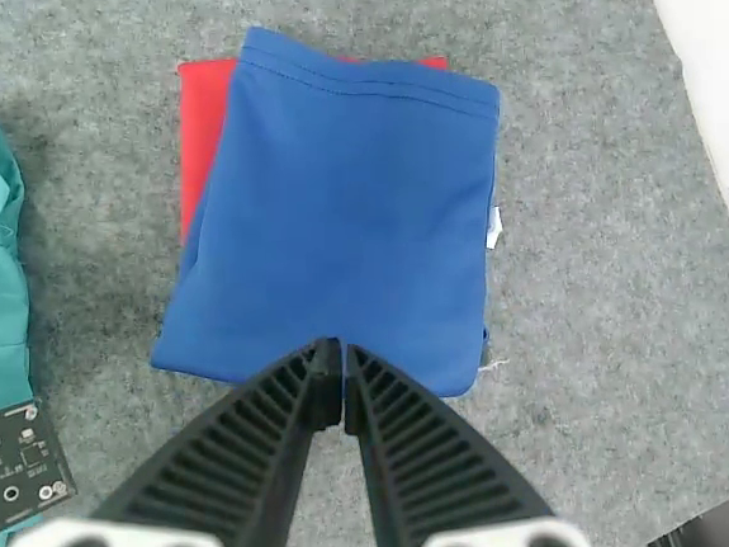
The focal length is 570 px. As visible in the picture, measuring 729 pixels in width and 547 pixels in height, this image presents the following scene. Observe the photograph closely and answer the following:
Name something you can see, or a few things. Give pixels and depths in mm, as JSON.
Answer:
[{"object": "blue shirt", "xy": [344, 212], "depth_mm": 272}]

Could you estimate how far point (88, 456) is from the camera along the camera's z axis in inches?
11.48

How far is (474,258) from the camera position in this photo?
0.273 m

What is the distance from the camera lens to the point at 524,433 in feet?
1.162

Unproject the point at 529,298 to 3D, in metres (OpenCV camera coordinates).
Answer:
(0.106, 0.016, 0.365)

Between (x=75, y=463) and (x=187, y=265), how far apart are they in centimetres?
11.5

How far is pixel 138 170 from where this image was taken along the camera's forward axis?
311mm

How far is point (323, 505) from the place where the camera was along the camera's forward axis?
318 mm

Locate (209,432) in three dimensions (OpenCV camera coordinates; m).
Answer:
(-0.026, 0.027, 0.099)

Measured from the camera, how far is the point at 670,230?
0.399 meters

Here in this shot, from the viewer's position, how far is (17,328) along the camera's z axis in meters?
0.276

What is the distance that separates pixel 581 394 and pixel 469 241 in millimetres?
159

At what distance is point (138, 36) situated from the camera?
0.319 m

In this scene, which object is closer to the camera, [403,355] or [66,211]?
[403,355]

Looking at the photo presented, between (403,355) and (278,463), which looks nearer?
(278,463)

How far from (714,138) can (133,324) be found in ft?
1.356

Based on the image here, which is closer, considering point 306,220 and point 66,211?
point 306,220

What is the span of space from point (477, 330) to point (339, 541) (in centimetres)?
14.6
